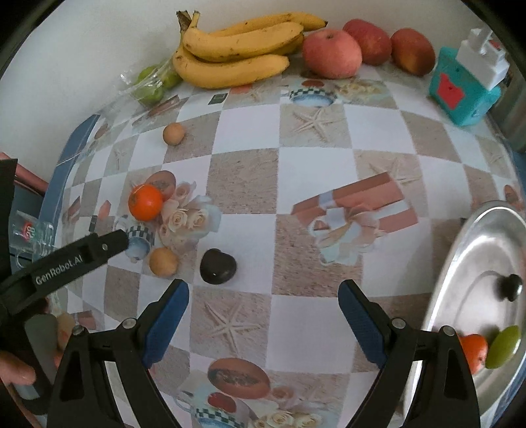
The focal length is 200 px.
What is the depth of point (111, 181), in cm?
22.4
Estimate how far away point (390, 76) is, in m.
0.174
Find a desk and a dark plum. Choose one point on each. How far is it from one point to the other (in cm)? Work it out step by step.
Desk: at (296, 184), depth ≈ 16.0 cm
Dark plum: at (218, 266), depth ≈ 13.9 cm
Difference in the image plane ≈ 8.6 cm
Depth difference = 16.0 - 13.9 = 2.1 cm
Distance = √(difference in the image plane² + depth difference²) = √(8.6² + 2.1²) = 8.9 cm
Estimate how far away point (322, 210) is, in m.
0.150
